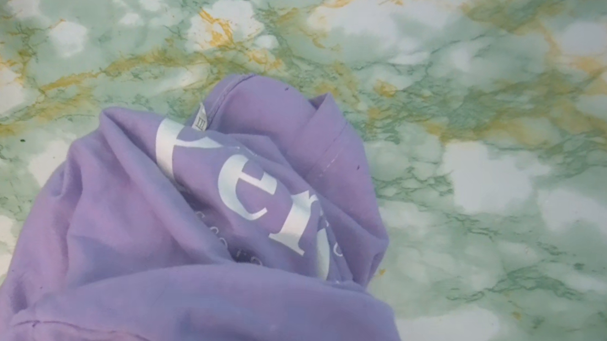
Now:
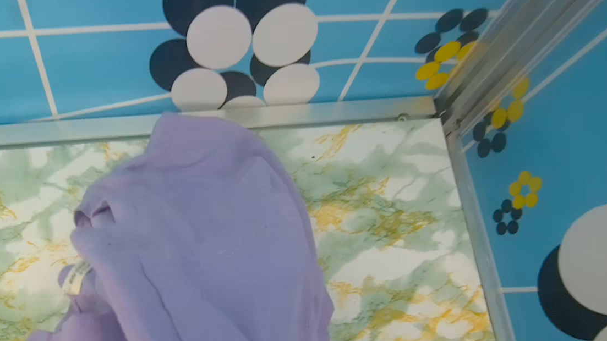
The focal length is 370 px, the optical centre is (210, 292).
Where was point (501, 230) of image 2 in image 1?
out of view
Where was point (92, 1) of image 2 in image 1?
out of view
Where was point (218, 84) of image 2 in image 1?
out of view
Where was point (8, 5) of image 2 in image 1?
out of view
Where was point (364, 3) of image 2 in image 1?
out of view
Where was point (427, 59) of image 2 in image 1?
out of view
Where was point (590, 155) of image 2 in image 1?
out of view
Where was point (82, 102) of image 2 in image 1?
out of view
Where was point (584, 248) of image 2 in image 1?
out of view
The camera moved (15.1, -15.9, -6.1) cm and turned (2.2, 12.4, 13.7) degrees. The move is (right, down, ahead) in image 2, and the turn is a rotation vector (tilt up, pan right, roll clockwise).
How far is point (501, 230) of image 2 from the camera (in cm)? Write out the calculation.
In image 1: out of view, so can't triangulate
Depth by eye: about 36.9 cm
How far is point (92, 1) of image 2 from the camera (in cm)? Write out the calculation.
In image 1: out of view, so can't triangulate
Depth by eye: about 27.5 cm
